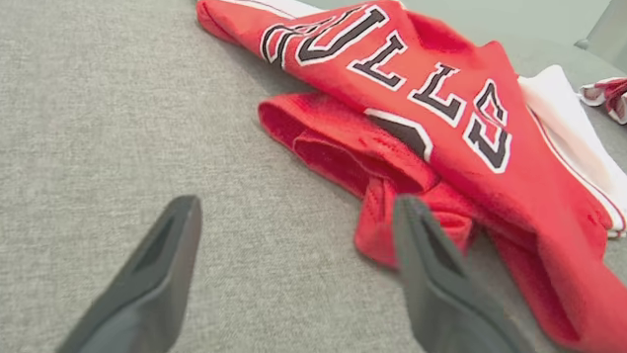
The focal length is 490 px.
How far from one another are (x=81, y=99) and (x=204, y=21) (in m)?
0.118

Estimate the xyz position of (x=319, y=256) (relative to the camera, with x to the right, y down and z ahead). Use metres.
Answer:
(0.002, 0.032, 0.195)

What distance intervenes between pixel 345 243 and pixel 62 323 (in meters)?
0.111

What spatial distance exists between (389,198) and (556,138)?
0.588 feet

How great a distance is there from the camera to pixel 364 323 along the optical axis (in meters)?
0.180

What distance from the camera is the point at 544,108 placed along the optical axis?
327 millimetres

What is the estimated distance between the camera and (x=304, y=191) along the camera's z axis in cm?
22.1

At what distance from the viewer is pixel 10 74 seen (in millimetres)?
221

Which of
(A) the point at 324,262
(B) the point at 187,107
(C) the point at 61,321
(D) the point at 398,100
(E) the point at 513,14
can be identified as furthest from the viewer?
(E) the point at 513,14

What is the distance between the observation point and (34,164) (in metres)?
0.185

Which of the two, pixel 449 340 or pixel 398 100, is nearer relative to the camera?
pixel 449 340

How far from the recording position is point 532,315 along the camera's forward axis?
0.210 metres

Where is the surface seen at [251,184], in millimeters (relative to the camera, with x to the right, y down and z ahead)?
(-28, 3, 213)

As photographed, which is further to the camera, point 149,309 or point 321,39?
point 321,39

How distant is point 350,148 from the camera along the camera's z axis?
0.694 feet

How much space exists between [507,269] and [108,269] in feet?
0.559

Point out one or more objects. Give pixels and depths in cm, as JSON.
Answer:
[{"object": "garment", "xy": [441, 112], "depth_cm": 22.1}]

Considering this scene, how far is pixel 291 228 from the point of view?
20.1 cm
